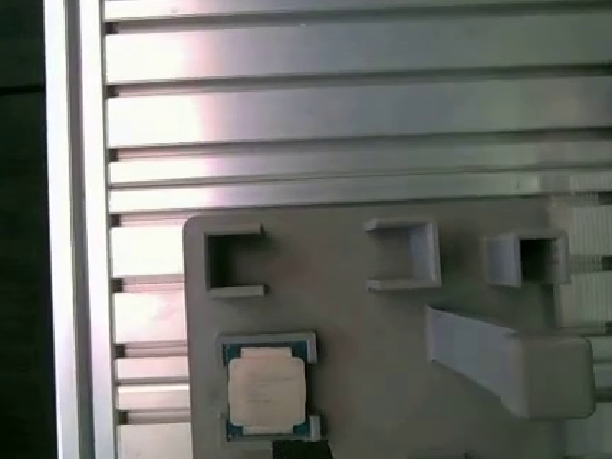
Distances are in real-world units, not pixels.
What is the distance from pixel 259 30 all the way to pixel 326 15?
1.70 inches

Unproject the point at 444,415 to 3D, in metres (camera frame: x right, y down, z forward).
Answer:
(0.081, 0.110, 0.339)

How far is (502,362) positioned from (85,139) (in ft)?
0.870

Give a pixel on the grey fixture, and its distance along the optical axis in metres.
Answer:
[371,340], 0.339 metres

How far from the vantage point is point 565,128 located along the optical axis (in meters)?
0.359

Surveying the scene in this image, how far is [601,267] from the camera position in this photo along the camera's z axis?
14.06 inches

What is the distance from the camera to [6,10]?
1184 millimetres

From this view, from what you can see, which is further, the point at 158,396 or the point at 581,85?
the point at 581,85

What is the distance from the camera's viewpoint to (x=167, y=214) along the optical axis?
0.346 m

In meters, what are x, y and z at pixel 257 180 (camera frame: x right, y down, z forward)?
(-0.030, -0.030, 0.349)

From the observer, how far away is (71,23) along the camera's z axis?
347mm

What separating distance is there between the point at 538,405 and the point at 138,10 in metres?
0.308

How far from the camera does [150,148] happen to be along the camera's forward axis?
0.347 meters

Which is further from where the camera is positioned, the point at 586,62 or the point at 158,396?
the point at 586,62

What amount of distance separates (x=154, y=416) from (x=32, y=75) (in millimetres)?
1067

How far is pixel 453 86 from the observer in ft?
1.171

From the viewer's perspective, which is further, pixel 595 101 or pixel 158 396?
pixel 595 101

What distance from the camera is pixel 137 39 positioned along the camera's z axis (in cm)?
34.8
